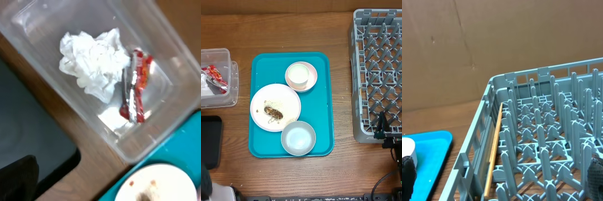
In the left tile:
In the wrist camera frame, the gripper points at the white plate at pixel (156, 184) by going down.
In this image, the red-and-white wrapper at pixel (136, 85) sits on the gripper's right.
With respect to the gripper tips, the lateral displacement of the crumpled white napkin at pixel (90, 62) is 6cm left.
